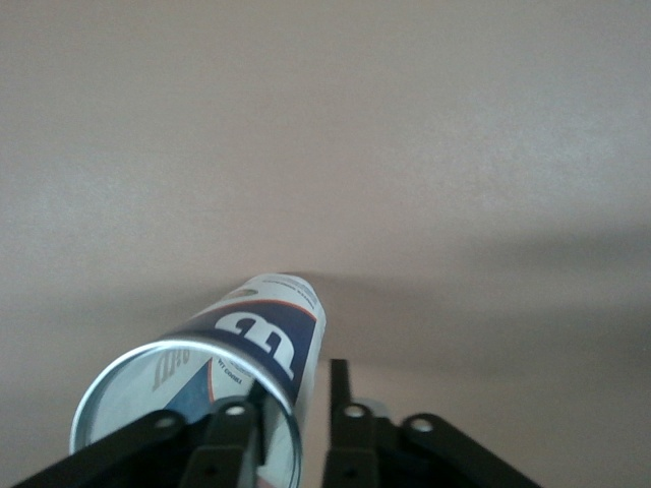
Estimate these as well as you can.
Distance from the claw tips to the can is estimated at 3.6 centimeters.
